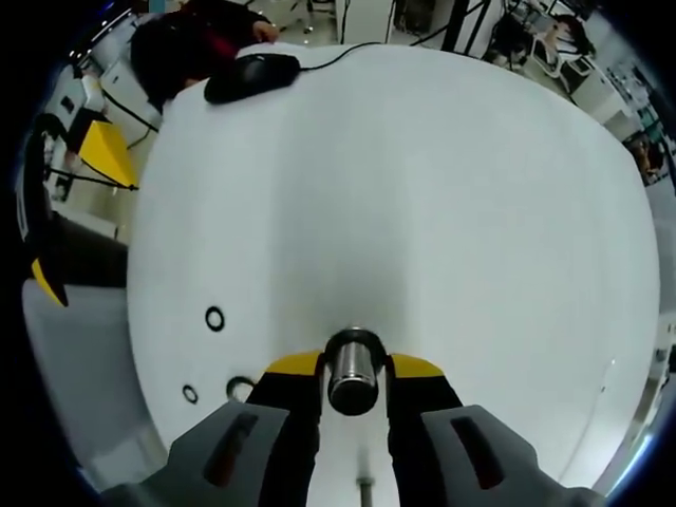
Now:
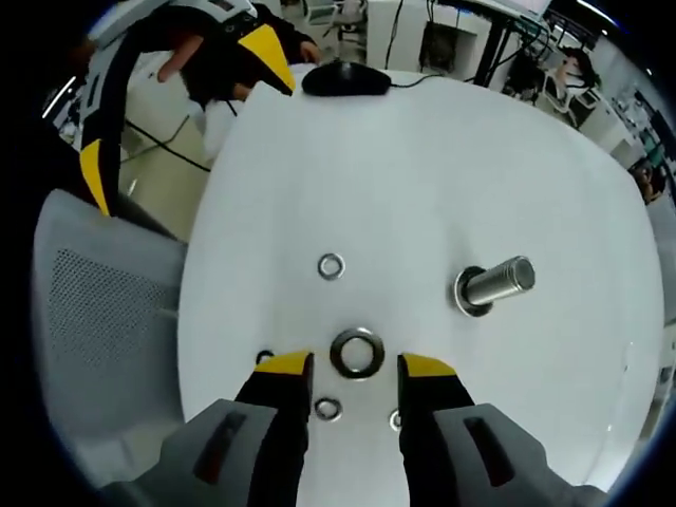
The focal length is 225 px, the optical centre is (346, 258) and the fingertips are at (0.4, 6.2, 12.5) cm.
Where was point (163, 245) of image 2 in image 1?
[106, 299]
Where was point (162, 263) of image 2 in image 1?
[107, 313]
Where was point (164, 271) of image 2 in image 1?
[112, 317]
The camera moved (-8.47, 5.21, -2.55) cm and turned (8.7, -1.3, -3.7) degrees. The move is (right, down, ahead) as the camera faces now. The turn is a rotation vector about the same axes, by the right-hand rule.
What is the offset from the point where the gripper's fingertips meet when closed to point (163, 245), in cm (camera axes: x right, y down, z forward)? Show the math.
In image 1: (106, 299)
Lens distortion: too large to triangulate
Depth ≈ 15.7 cm
Right of the camera ≈ -17.0 cm
Down from the camera ≈ -1.2 cm
From the fingertips = (right, down, depth) - fingertips = (-17.0, -1.2, 15.7) - (0.4, 6.2, 12.5) = (-17.4, -7.4, 3.2) cm
Would closing now pinch that exact spot? no
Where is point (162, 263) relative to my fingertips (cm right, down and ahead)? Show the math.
In image 1: (107, 313)
Lens distortion: too large to triangulate
Depth ≈ 15.7 cm
Right of the camera ≈ -17.1 cm
Down from the camera ≈ 0.4 cm
From the fingertips = (right, down, depth) - fingertips = (-17.1, 0.4, 15.7) - (0.4, 6.2, 12.5) = (-17.5, -5.8, 3.2) cm
Would closing now pinch that exact spot? no
